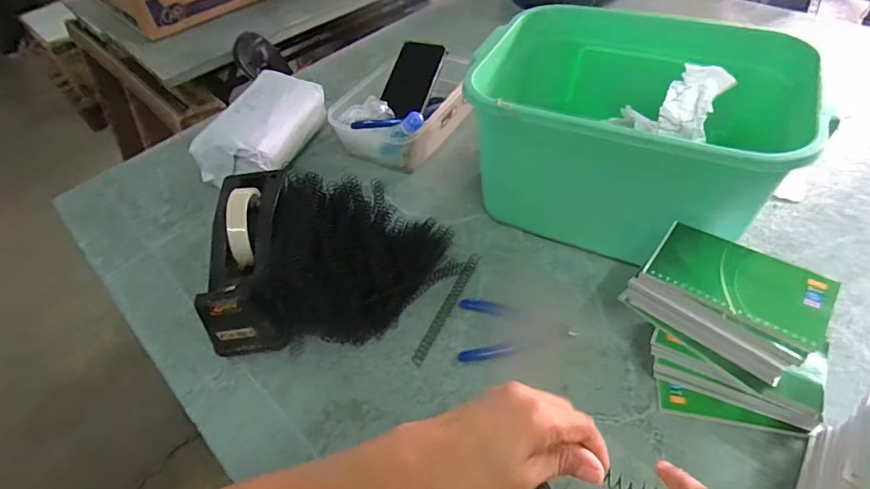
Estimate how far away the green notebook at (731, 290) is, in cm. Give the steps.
Edges: (654, 251), (830, 320)
True size: about 16.2 cm
Apparent size = sqrt((830 - 654)^2 + (320 - 251)^2) = 189 px
Focal length: about 460 px
Depth = focal length * true size / apparent size = 460 * 16.2 / 189 = 39.4 cm
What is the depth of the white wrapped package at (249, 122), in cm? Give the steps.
Edges: (204, 182), (310, 81)
True size: about 22.5 cm
Apparent size = sqrt((310 - 204)^2 + (182 - 81)^2) = 146 px
Depth = focal length * true size / apparent size = 460 * 22.5 / 146 = 70.9 cm
